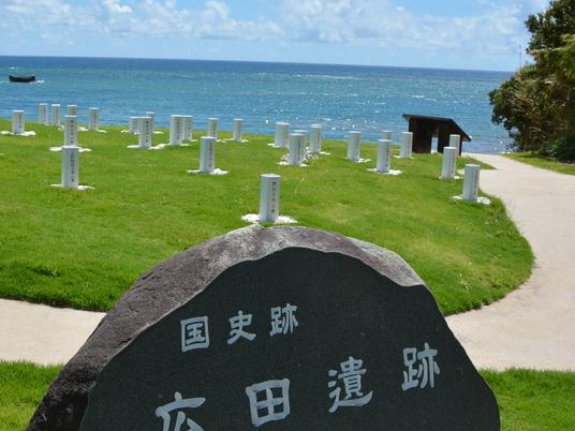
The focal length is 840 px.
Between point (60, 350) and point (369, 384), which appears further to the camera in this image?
point (60, 350)

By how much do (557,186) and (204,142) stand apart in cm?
816

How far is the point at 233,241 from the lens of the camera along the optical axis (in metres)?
3.96

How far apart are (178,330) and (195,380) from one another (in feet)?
0.81

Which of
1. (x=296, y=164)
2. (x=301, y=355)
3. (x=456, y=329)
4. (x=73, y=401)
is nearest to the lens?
(x=73, y=401)

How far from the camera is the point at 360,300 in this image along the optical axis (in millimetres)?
4334

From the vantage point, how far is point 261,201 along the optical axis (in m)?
12.1

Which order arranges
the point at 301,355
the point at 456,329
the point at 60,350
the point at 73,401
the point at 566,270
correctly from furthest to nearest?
1. the point at 566,270
2. the point at 456,329
3. the point at 60,350
4. the point at 301,355
5. the point at 73,401

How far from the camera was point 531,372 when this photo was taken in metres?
7.83

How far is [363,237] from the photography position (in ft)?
37.9

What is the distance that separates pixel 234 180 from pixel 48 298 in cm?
723

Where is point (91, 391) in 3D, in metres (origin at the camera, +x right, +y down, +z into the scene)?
(-0.81, 0.73, 3.42)

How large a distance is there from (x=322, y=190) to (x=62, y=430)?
38.8 feet

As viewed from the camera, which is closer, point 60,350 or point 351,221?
point 60,350

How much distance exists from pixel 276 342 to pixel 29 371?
3356 mm

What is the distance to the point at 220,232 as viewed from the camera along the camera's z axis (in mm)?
11061

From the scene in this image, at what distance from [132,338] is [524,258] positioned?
958 centimetres

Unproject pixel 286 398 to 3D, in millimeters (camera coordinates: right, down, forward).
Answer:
(-5, 872, 4018)

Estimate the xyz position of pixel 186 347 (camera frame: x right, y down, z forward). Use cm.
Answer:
(-45, 59, 369)

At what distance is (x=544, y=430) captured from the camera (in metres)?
6.81

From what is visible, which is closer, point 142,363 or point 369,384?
point 142,363

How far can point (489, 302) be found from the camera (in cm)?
1016

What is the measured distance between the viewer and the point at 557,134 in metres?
29.0
